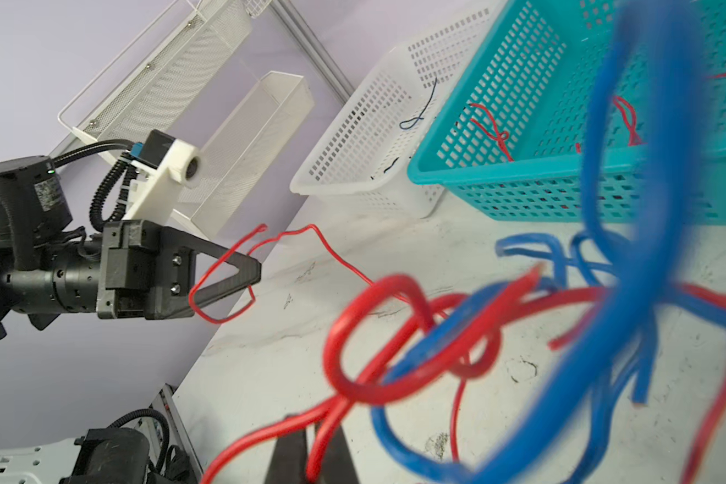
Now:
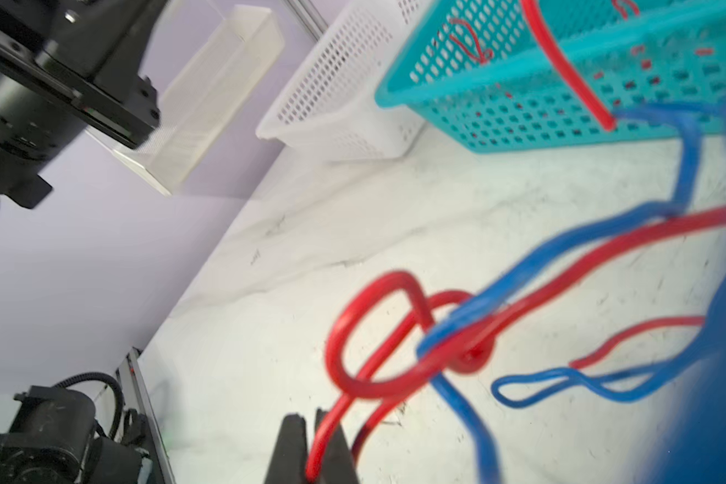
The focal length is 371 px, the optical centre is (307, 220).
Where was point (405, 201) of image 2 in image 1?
[432, 259]
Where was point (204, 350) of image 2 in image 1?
[242, 390]
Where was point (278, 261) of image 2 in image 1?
[311, 307]
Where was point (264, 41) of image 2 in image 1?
[297, 104]
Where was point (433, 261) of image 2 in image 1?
hidden
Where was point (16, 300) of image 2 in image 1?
[65, 338]
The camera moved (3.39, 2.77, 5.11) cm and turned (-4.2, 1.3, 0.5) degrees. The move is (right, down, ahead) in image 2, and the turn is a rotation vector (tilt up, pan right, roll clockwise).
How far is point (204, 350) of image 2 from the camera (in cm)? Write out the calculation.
Same point in image 1: (242, 390)
Lens distortion: small, but non-square pixels can throw off triangulation
Depth: about 49.7 cm
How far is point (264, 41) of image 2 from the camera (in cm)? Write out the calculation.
Same point in image 1: (297, 104)
Lens distortion: small, but non-square pixels can throw off triangulation
Depth: about 61.7 cm
